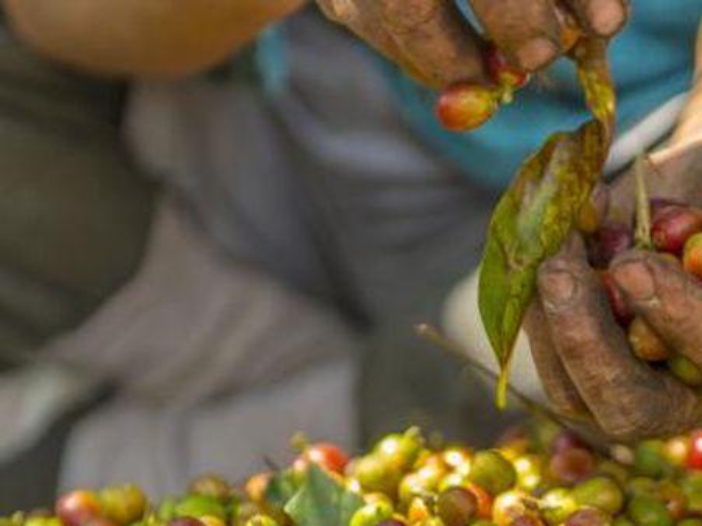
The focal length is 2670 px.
Prompt: For this image, determine the depth of the twig at (494, 375). I need it in cm. Tell me briefly.
Response: 83.3 cm or so.

Prompt: what is distance of the green leaf at (534, 229) to the camera
I need it in cm. Tell me briefly.
Response: Around 80.2 cm.

